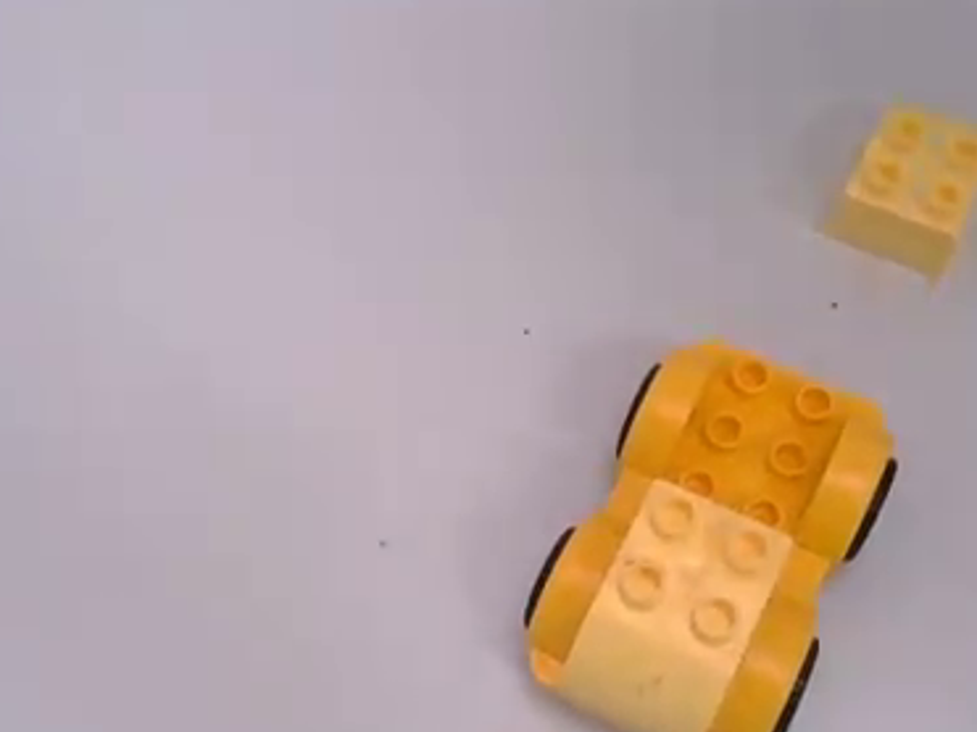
Query: Determine the physical width of the pale yellow block near 909,198.
Result: 3.1cm.
